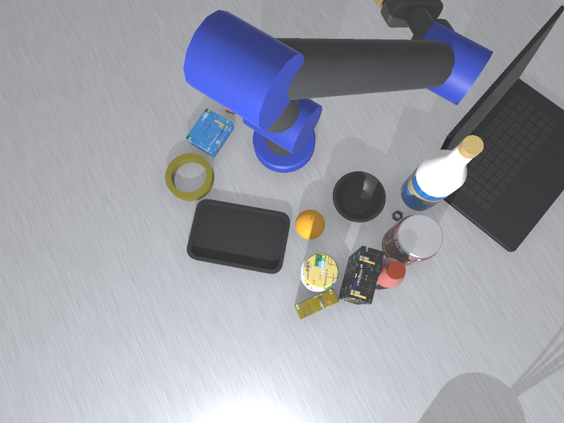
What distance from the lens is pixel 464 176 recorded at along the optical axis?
2.228 ft

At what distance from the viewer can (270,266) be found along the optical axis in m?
0.86

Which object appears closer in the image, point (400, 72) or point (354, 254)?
point (400, 72)

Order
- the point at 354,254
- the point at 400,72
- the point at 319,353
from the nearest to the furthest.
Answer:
1. the point at 400,72
2. the point at 354,254
3. the point at 319,353

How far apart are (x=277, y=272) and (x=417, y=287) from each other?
288mm

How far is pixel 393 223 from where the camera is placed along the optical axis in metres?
0.87

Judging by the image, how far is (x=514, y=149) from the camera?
0.89 meters

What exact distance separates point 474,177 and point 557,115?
0.24m

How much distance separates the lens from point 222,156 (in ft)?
3.01

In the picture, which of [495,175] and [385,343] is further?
[495,175]

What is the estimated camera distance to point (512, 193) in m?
0.87

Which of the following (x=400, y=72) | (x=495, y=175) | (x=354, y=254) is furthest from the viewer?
(x=495, y=175)

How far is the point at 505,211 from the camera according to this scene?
2.821ft

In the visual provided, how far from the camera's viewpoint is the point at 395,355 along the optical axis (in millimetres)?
814

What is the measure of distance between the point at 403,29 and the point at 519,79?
285mm

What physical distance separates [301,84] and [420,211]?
431 mm

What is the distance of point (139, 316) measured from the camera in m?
0.84

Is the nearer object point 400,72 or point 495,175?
point 400,72

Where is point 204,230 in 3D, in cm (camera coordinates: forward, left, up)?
(87.8, 16.7, -4.0)

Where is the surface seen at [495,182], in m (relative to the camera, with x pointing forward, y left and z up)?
(0.873, -0.454, 0.061)

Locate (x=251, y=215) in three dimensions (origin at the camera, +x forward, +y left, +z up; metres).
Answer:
(0.883, 0.066, -0.008)

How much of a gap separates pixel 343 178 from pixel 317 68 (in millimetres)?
355

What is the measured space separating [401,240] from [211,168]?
0.42 meters
